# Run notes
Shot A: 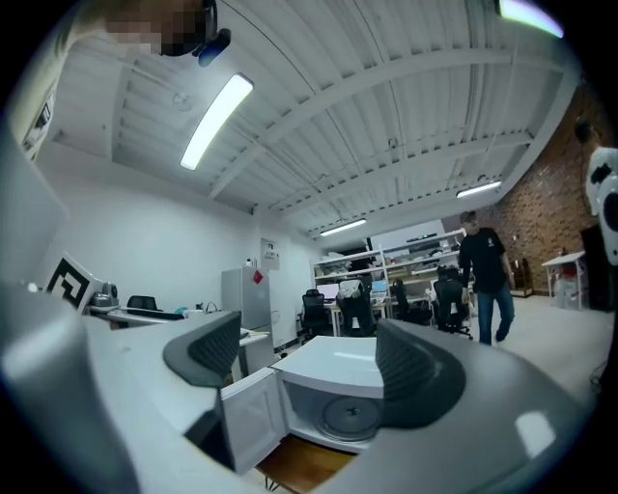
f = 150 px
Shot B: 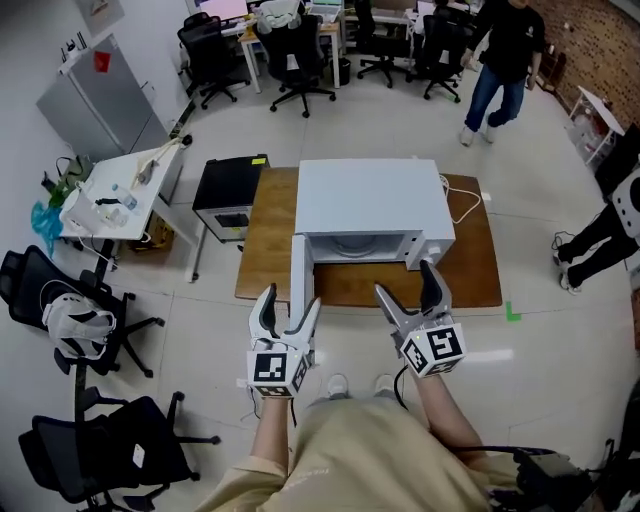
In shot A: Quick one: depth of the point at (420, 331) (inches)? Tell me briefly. The z-distance from the camera to the point at (420, 331) is 2.1 inches.
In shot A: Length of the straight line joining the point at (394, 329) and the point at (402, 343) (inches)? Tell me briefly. From the point at (394, 329) to the point at (402, 343) it is 0.3 inches.
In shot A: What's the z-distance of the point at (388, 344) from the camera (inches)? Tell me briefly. The camera sees the point at (388, 344) at a depth of 2.3 inches.
